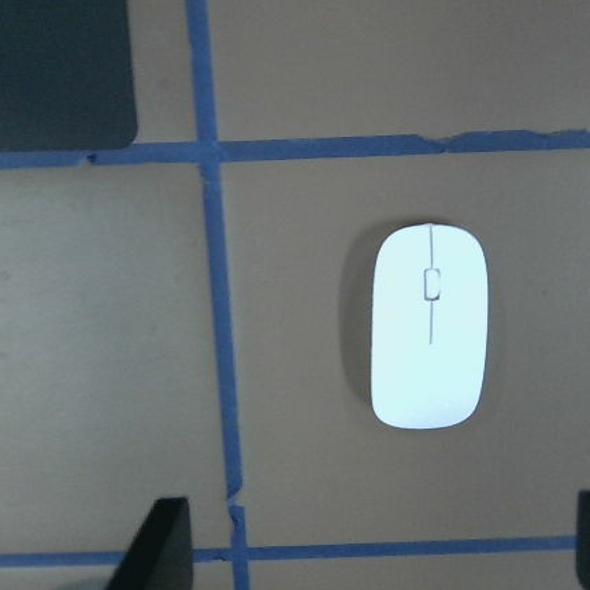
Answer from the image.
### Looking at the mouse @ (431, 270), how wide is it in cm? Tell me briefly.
About 5.9 centimetres, judging by the image.

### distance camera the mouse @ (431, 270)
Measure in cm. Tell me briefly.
Maybe 32.1 centimetres.

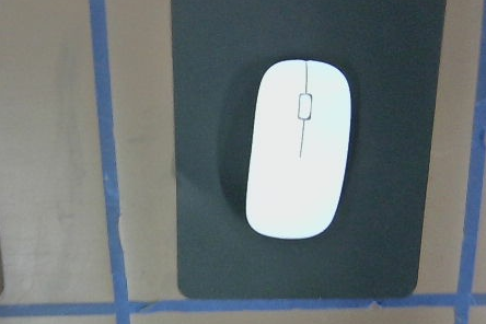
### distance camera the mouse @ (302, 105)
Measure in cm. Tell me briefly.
Maybe 30.2 centimetres.

